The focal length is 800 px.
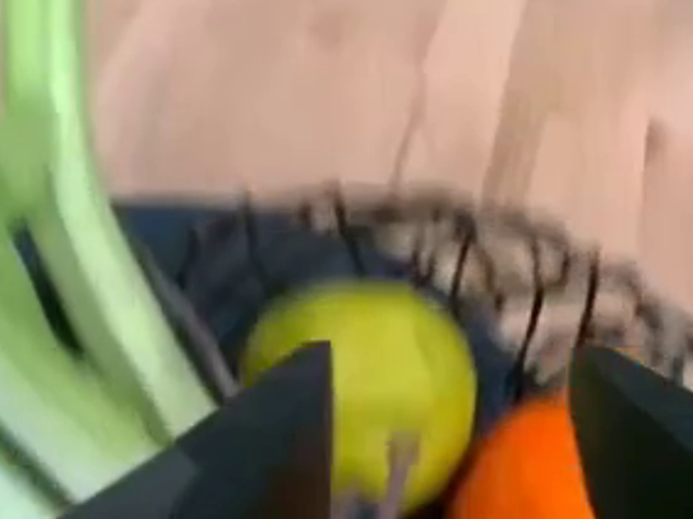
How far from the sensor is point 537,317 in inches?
10.72

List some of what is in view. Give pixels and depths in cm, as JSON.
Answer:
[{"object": "yellow-green fruit", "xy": [370, 375], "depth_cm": 22.4}]

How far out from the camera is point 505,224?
0.25 metres

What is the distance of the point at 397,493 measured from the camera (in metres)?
0.17

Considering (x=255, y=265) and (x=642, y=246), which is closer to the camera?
(x=255, y=265)

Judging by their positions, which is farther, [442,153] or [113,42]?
[442,153]

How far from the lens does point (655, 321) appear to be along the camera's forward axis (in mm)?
265

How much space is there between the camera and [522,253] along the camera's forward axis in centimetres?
26.0

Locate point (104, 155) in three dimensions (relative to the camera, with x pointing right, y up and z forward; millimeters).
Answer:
(-101, 44, 335)

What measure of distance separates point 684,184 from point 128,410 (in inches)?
14.89

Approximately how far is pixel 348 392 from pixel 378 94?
21.6cm

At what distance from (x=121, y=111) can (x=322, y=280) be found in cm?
14.8

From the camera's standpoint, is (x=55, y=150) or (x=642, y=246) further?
(x=642, y=246)

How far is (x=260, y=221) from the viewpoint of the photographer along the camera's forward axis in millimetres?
224

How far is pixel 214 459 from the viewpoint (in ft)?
0.24

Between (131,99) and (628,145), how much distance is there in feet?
0.90

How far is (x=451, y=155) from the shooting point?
40.1 cm

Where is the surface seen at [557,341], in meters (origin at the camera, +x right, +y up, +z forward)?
(0.077, -0.030, 0.288)
